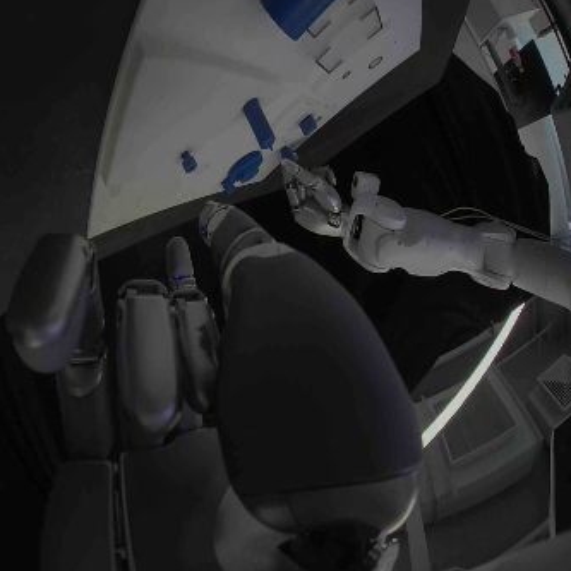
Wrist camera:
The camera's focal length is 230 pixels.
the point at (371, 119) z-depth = 56.3 cm.
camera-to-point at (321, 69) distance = 21.6 cm.
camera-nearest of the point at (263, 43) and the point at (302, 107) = The point at (263, 43).
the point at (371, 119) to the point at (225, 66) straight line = 57.1 cm.
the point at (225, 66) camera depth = 12.9 cm.
